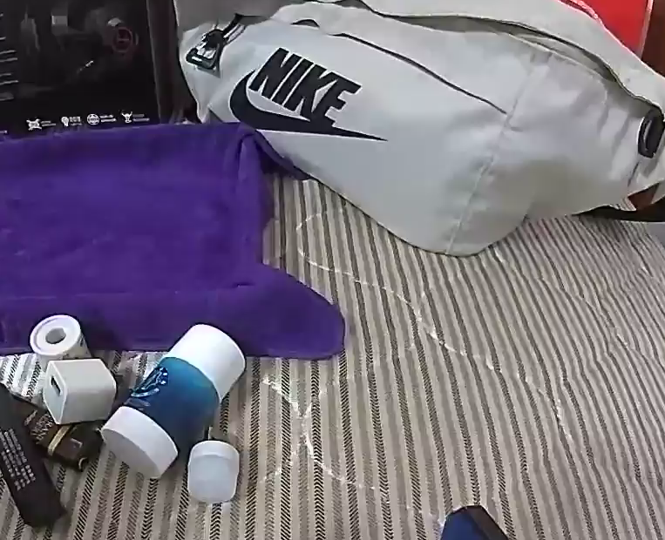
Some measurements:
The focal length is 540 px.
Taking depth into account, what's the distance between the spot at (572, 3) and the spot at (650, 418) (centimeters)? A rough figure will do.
Around 35 cm, point to point.
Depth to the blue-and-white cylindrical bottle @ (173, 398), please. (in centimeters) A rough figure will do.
About 23 cm from the camera.
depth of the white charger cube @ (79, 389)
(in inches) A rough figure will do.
Estimated at 9 in.
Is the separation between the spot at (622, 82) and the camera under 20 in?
Yes.
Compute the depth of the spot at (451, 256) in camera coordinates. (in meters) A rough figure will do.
That's 0.39 m.
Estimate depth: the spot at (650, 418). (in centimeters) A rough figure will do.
The camera is 29 cm from the spot at (650, 418).
